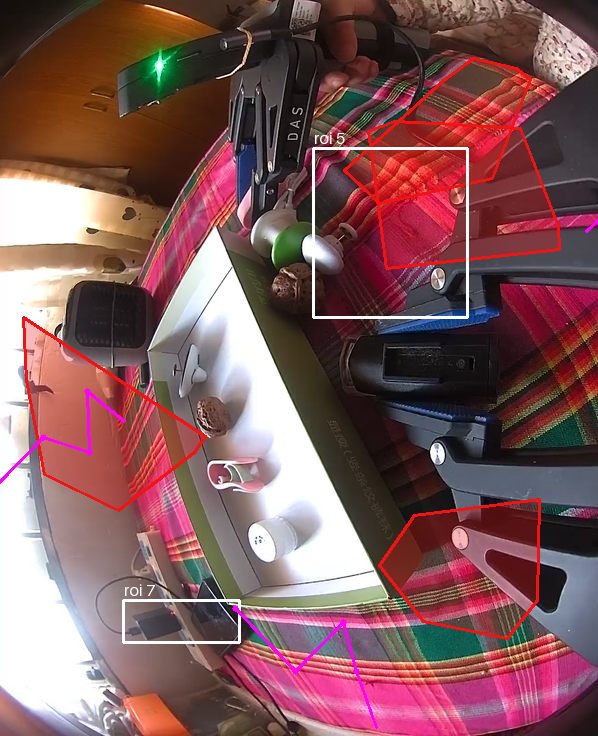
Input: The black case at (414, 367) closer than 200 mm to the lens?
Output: Yes.
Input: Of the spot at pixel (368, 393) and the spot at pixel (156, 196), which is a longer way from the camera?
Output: spot at pixel (156, 196)
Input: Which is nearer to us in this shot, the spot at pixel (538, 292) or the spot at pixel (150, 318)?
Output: spot at pixel (538, 292)
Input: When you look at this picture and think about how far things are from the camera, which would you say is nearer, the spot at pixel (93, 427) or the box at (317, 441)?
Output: box at (317, 441)
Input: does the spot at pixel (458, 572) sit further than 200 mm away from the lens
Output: No.
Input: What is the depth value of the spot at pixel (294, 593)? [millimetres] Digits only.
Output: 132
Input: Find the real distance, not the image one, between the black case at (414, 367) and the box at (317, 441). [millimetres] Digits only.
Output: 47
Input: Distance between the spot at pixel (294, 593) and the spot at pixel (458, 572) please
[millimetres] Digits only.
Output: 97
